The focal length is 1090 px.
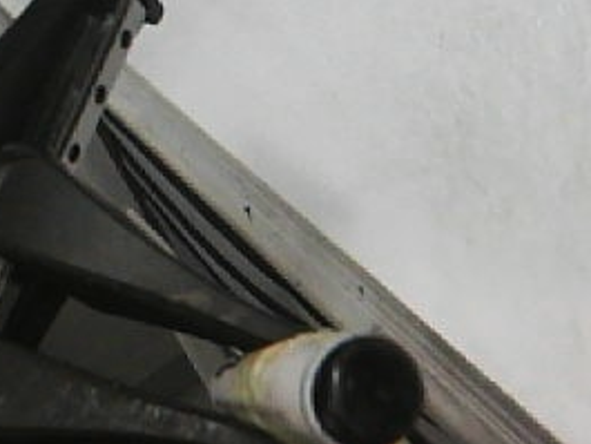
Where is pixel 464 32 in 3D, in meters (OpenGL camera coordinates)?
(0.047, 0.052, -0.303)

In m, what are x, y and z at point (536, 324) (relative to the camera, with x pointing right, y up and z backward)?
(0.062, -0.026, -0.275)

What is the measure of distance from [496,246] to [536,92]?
0.042 meters

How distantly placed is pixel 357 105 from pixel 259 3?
0.068 meters

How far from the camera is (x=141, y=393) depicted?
0.204 meters

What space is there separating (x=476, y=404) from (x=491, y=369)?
1.1 cm

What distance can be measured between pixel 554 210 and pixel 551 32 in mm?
46

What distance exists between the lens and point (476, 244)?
0.295 meters

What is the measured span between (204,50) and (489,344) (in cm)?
17.5

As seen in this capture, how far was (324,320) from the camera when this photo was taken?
34.7cm

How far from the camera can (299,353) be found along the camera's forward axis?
170mm

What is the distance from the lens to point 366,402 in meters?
0.161

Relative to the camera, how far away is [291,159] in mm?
364

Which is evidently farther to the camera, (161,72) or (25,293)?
(161,72)

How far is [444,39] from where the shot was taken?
30.9 cm

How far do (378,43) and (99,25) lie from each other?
0.105 meters

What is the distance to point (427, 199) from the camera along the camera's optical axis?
0.311 m

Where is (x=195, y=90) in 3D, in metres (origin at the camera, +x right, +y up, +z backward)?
(-0.036, 0.048, -0.413)

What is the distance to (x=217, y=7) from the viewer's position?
0.405 m
